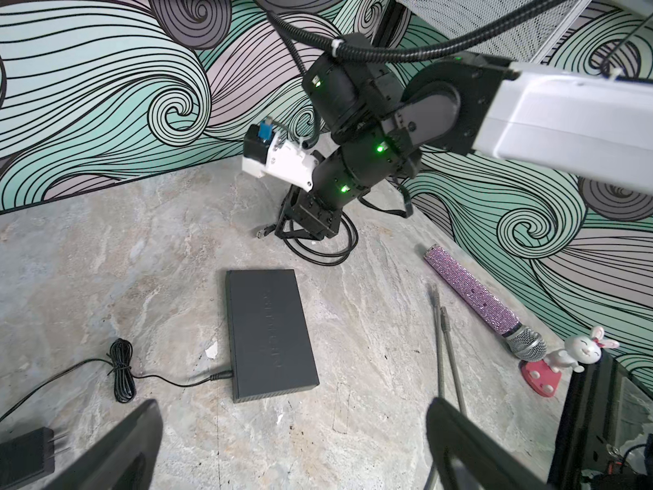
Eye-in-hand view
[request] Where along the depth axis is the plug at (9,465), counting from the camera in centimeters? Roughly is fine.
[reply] 23 cm
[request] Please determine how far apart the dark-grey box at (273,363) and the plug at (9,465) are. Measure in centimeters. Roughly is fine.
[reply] 25 cm
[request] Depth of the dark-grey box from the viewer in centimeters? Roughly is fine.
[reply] 34 cm
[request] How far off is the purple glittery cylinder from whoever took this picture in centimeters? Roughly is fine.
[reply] 49 cm
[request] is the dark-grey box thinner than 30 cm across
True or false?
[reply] True
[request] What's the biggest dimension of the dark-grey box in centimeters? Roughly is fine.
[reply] 16 cm
